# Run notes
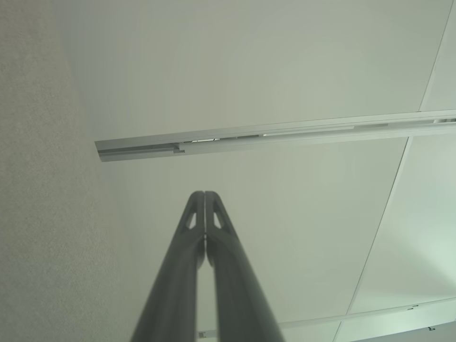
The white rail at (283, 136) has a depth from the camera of 78.0 cm.
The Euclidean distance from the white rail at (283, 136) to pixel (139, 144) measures 46.1 cm.
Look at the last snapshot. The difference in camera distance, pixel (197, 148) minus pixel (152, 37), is 16.4 cm.
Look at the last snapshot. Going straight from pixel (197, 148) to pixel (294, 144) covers 32.4 cm.
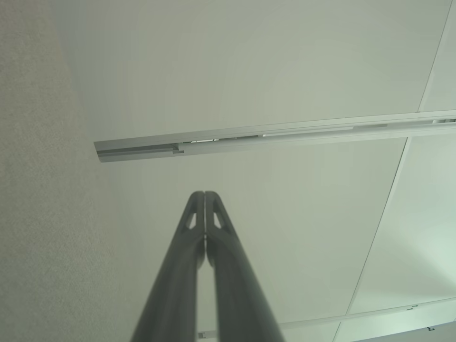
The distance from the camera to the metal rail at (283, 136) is 78.0 cm.
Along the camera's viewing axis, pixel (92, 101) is 62.3 cm out.
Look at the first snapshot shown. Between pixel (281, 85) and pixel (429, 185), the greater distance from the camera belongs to pixel (429, 185).
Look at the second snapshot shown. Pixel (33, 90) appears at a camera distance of 23.3 cm.
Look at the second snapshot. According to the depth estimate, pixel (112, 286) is 35.8 cm from the camera.
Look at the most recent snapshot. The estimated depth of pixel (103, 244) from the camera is 34.8 cm.
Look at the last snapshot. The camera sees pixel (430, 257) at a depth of 118.5 cm.
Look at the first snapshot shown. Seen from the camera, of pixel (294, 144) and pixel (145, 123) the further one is pixel (294, 144).
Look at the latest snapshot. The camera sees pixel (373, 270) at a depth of 116.2 cm.
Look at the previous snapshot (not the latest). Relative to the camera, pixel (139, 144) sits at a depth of 70.6 cm.
